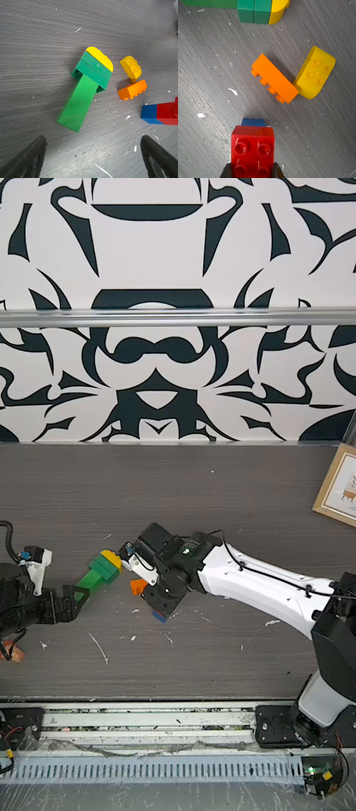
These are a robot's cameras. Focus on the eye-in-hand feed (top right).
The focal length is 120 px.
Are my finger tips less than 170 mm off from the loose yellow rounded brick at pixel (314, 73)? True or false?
true

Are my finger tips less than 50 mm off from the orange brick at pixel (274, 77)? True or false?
false

